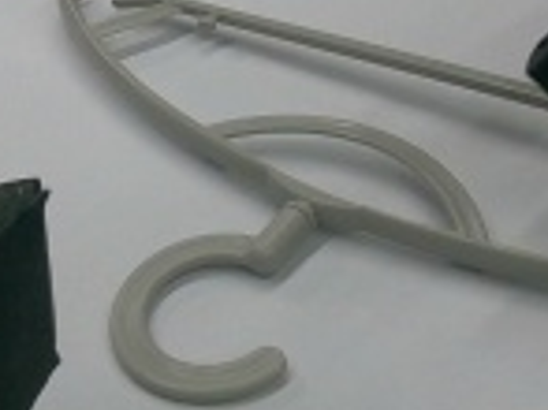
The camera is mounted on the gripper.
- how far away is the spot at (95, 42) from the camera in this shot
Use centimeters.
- The camera is 37.7 centimeters from the spot at (95, 42).
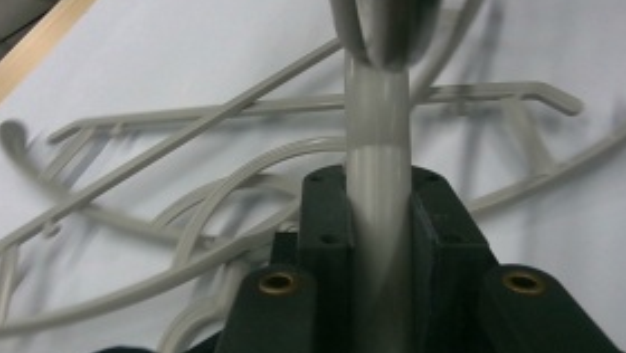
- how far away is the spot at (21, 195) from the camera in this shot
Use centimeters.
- The camera is 34.3 centimeters from the spot at (21, 195).
